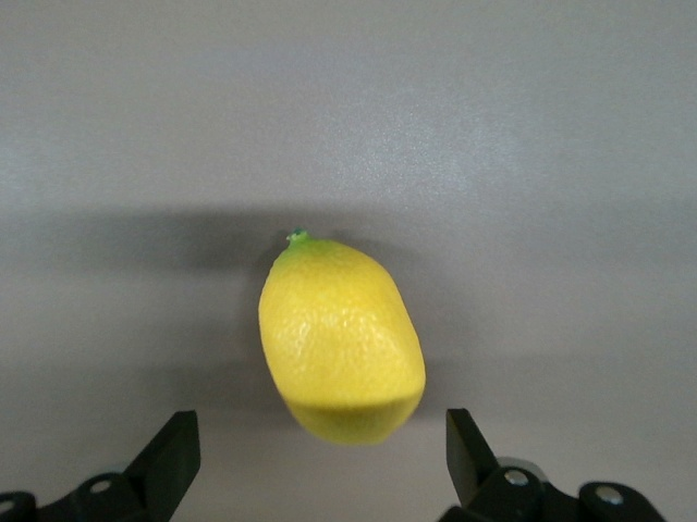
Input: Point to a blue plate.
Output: There isn't a blue plate in this view.
Input: Do you have the lemon in sight? Reply YES or NO.
Output: YES
